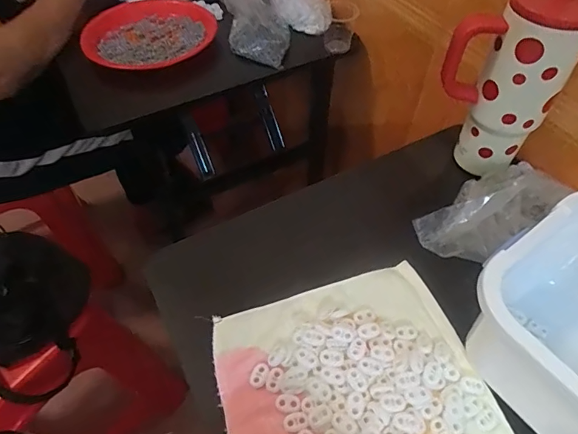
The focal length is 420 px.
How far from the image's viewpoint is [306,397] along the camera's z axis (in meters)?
0.381

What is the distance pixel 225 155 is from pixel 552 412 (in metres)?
1.111

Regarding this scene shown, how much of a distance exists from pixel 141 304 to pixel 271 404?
3.719ft

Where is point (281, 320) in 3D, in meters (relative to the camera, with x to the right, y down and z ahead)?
(-0.008, 0.106, 0.432)

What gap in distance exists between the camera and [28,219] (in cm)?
103.7

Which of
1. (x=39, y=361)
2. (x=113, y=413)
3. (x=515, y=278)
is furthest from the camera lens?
(x=113, y=413)

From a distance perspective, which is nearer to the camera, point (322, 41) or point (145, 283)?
point (322, 41)

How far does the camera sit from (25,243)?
0.817m

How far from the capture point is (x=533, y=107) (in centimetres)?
46.7

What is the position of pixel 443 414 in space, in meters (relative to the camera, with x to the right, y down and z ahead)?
(0.136, 0.174, 0.374)

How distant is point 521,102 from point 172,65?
1.821 feet

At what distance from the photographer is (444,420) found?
1.216 ft

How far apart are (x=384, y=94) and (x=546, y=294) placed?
496 millimetres

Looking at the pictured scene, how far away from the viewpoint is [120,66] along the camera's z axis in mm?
720

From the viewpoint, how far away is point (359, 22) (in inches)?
31.99

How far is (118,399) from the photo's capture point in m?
0.871

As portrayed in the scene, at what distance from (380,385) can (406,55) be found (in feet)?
1.858

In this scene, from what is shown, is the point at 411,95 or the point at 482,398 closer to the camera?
the point at 482,398

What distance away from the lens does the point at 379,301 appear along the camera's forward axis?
453mm

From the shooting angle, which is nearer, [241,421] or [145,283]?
[241,421]

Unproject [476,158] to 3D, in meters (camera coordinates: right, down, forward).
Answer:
(0.240, -0.075, 0.545)

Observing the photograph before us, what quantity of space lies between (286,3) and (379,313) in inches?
27.10

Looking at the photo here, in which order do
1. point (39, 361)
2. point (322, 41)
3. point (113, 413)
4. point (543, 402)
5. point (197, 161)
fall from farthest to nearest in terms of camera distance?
1. point (197, 161)
2. point (113, 413)
3. point (322, 41)
4. point (39, 361)
5. point (543, 402)
